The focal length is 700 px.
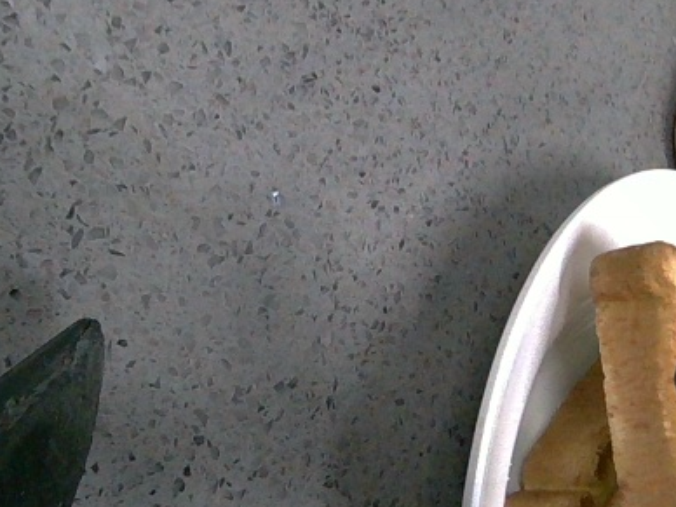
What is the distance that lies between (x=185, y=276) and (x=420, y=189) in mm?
76

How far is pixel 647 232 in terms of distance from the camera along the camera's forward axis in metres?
0.207

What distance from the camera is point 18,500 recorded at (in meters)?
0.078

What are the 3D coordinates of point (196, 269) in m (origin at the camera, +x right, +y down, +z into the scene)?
(-0.030, 0.003, 0.145)

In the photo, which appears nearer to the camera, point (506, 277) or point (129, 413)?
point (129, 413)

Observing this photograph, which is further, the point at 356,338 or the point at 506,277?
the point at 506,277

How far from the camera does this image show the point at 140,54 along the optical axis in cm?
14.2

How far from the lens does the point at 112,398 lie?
0.426ft

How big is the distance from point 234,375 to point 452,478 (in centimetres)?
7.1

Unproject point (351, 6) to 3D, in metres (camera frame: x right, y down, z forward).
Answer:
(0.003, -0.067, 0.185)

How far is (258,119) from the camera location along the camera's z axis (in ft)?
0.524

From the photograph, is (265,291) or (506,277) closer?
(265,291)

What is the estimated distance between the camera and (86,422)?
0.096 m

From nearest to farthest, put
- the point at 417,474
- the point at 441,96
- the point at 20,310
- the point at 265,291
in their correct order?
1. the point at 20,310
2. the point at 265,291
3. the point at 417,474
4. the point at 441,96

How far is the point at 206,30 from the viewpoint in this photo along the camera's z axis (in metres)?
0.154

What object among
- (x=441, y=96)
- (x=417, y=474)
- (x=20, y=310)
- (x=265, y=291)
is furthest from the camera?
(x=441, y=96)

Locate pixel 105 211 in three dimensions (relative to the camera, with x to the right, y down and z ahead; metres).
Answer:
(-0.045, -0.008, 0.133)

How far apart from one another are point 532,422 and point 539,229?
6.3 cm

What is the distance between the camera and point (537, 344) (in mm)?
171

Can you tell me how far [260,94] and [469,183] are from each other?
0.244 ft

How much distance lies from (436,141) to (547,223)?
2.18 inches

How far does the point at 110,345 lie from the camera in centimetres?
13.1
